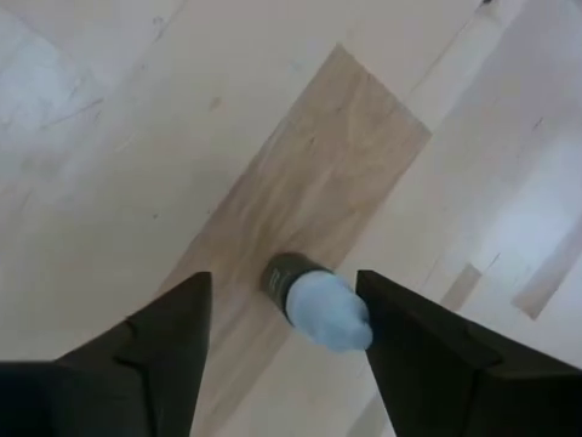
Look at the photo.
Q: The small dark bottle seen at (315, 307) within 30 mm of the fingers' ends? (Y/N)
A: Y
